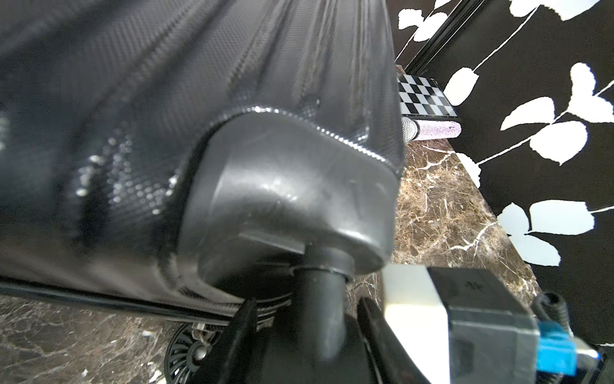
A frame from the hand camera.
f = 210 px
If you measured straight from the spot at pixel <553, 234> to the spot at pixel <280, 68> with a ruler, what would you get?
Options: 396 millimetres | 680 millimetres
680 millimetres
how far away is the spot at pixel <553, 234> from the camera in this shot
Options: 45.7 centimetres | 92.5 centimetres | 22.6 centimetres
45.7 centimetres
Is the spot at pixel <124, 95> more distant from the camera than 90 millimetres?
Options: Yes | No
No
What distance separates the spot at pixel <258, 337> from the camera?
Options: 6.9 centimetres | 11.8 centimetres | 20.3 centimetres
6.9 centimetres
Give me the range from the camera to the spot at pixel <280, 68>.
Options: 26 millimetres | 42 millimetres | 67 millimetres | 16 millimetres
67 millimetres
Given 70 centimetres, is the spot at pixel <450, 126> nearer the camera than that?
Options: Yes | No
Yes
